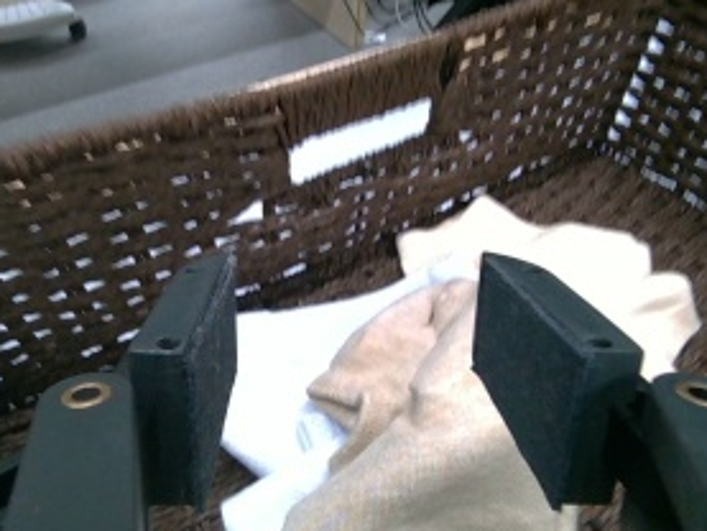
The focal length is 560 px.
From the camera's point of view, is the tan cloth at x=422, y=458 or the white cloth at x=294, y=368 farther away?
the white cloth

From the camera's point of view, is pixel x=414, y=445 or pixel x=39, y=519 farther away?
pixel x=414, y=445

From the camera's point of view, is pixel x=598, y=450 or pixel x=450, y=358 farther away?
pixel x=450, y=358

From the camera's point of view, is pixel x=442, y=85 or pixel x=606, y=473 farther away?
pixel x=442, y=85

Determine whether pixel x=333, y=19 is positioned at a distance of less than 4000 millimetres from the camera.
yep

